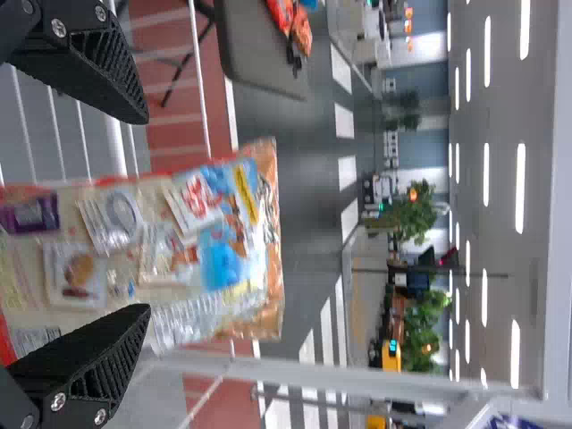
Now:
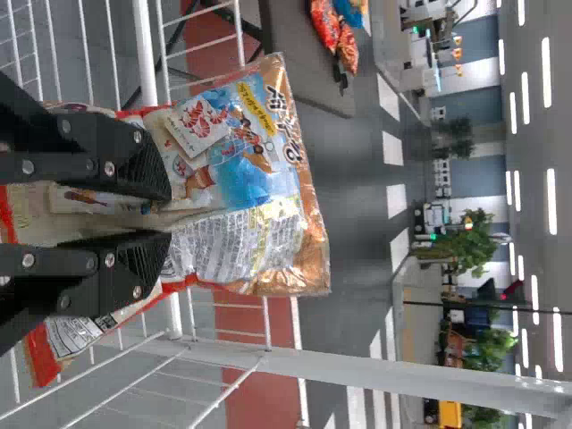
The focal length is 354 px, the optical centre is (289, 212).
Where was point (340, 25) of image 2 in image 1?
[295, 7]
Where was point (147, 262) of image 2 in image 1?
moved
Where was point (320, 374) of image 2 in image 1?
[277, 379]
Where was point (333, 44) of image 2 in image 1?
[287, 26]
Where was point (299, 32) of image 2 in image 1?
[253, 16]
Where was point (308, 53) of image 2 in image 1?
[262, 36]
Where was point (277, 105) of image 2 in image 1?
moved
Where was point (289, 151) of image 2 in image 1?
moved
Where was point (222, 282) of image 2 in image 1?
moved
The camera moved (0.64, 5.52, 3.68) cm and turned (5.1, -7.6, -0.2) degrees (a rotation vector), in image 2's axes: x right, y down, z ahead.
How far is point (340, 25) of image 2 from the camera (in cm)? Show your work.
In image 1: (295, 7)
Lens distortion: small
With the camera's turn undone = (295, 7) rotated by (-5.1, 7.6, 0.2) degrees = (342, 45)
Parallax in y = 45 - 25 = 20 px
Pixels from centre = 45 - 212 = -167 px
Depth = (focal length * move down - pixels from centre * move ahead) / parallax = (354 * 5.52 - (-167) * 3.68) / 20 = (1954.08 - (-614.56)) / 20 = 2568.64 / 20 = 128.4 cm
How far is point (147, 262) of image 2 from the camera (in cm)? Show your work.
In image 1: it moved, so can't triangulate
Depth ~ 15.1 cm
